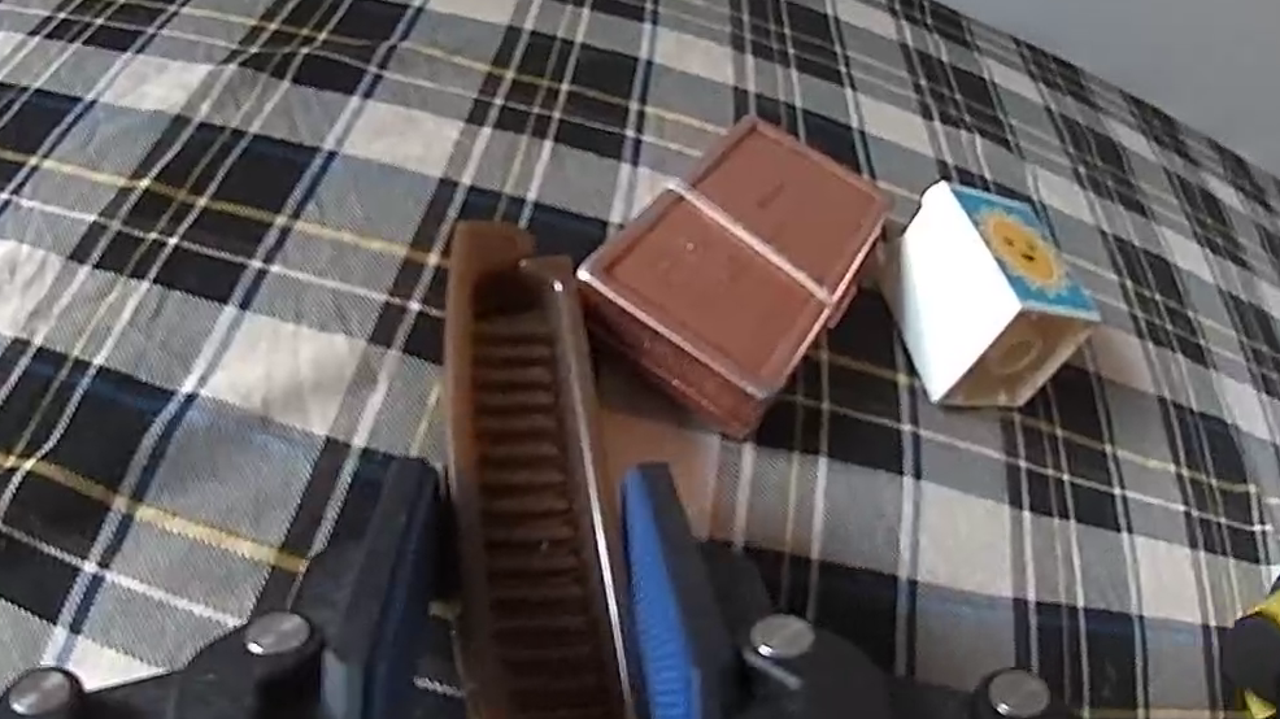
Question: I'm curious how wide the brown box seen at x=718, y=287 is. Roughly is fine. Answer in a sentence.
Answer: I'd say 4 cm.

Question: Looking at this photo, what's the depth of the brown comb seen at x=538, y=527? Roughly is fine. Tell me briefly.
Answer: Approximately 12 cm.

